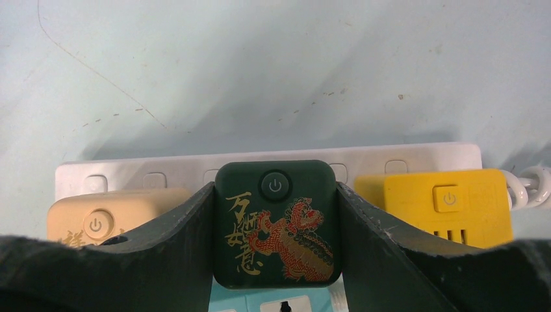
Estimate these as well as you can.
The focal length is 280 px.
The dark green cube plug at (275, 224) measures 2.1 inches across.
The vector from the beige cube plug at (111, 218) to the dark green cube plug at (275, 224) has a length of 3.1 inches.
